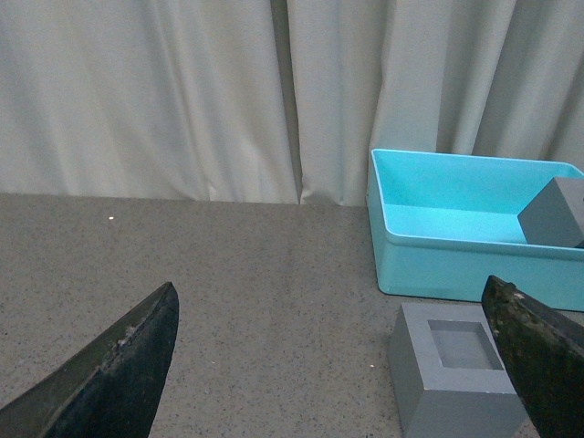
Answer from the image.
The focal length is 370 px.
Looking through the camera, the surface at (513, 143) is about 0.598 m away.
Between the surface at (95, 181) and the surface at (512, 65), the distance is 0.714 m.
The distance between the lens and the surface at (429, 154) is 0.595 m.
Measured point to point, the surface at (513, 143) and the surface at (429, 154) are 0.143 m apart.
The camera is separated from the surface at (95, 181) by 0.653 m.
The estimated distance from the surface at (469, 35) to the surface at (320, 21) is 0.216 m.
